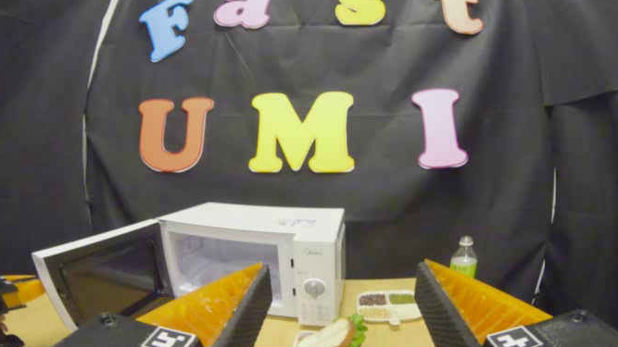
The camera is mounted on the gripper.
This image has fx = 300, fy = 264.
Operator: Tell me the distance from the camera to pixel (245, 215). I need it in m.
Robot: approximately 0.753 m
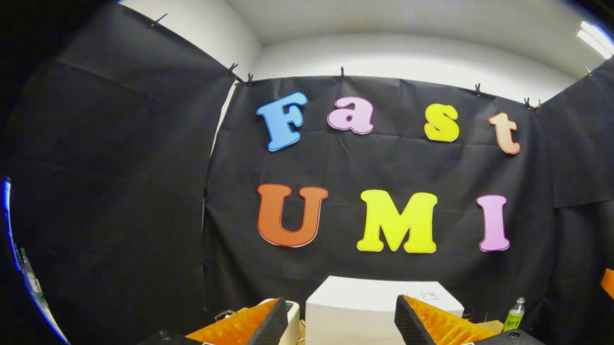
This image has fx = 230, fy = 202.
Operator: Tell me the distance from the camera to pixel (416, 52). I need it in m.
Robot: approximately 1.150 m
